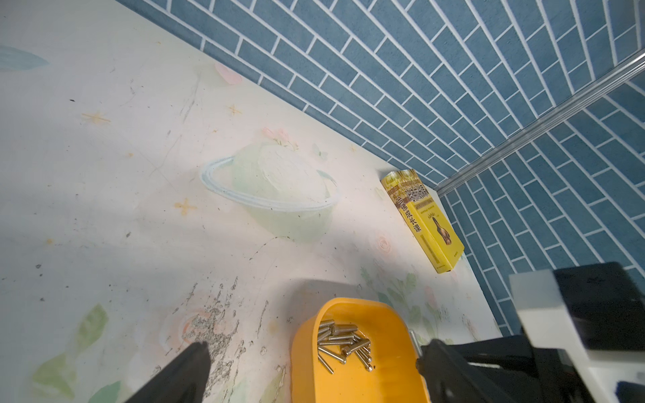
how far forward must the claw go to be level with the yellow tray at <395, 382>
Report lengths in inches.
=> 4.4 in
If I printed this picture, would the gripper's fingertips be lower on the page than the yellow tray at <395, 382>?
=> no
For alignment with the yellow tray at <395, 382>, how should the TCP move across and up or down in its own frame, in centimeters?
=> right by 10.7 cm, down by 23.2 cm
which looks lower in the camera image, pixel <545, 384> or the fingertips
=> pixel <545, 384>
